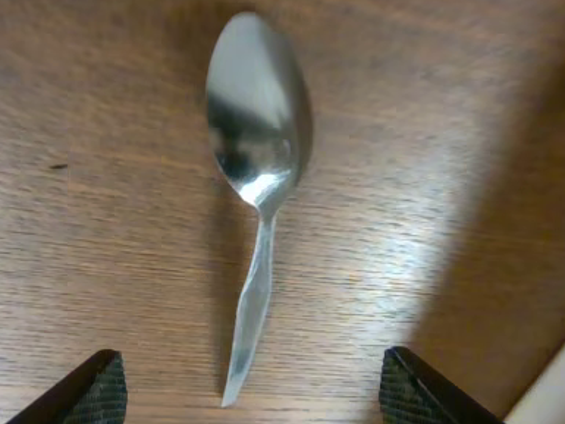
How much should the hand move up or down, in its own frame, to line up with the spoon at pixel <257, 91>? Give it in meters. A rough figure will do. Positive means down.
-0.05

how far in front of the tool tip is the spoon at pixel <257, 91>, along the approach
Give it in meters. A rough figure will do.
0.03

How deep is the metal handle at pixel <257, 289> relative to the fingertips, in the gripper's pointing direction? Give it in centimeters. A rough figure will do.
5

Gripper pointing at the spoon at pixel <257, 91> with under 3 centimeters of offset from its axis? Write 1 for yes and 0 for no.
0

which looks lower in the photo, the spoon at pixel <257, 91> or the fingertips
the fingertips

